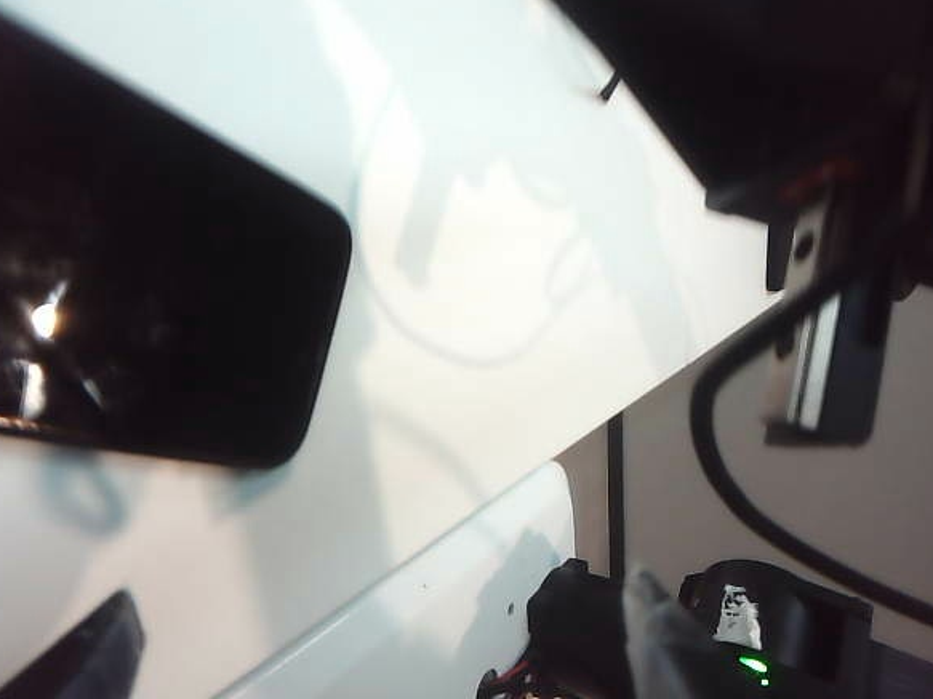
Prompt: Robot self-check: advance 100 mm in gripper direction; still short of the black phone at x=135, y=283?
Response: No.

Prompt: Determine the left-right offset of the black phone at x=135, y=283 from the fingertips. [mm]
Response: Left by 63 mm.

